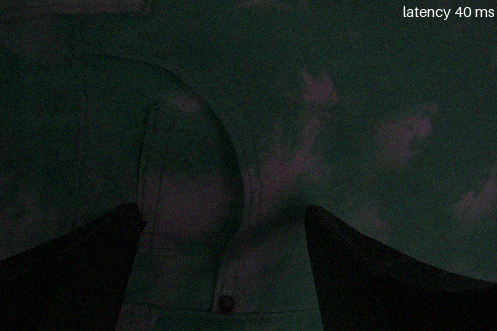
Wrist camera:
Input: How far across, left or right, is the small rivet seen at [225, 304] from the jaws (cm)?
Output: The sideways correction needed to align the end effector with the small rivet seen at [225, 304] is 0.2 cm right.
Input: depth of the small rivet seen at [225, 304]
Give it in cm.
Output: From where the picture was taken, the small rivet seen at [225, 304] is about 16.7 cm away.
